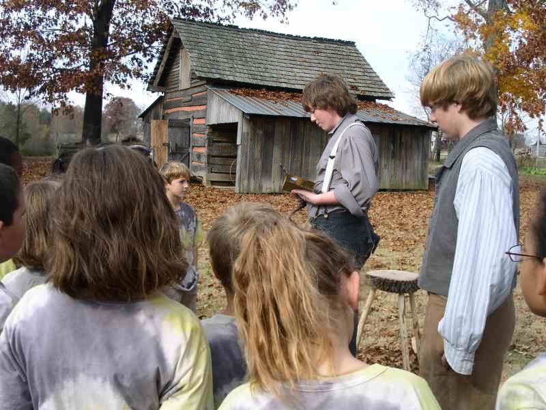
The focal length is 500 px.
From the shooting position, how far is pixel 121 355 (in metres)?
1.43

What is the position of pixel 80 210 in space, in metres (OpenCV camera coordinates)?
(-0.57, 0.02, 1.47)

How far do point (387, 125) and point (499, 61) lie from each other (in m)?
4.10

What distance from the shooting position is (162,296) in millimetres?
1562

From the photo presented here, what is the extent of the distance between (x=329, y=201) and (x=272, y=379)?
78.0 inches

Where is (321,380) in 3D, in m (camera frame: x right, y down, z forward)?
(0.12, 0.43, 1.21)

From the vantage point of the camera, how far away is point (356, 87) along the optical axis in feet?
63.2

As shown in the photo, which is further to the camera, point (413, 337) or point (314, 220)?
point (413, 337)

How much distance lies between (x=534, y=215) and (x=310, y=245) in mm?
660

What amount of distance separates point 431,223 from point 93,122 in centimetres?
1968

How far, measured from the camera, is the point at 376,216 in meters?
12.0

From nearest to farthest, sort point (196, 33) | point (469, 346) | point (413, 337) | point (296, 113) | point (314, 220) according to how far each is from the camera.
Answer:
point (469, 346) < point (314, 220) < point (413, 337) < point (296, 113) < point (196, 33)

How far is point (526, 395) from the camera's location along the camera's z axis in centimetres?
116

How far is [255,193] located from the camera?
15406 mm

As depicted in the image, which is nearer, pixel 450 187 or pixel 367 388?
pixel 367 388

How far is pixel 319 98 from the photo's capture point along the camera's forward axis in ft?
10.8

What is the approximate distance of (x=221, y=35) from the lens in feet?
61.3

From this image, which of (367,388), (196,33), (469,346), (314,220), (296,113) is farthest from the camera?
(196,33)

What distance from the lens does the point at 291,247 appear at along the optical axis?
1284mm

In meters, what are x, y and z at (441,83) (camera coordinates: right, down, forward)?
(0.74, -0.54, 2.19)

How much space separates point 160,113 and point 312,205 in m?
18.5

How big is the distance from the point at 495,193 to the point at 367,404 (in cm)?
114

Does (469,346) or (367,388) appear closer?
(367,388)
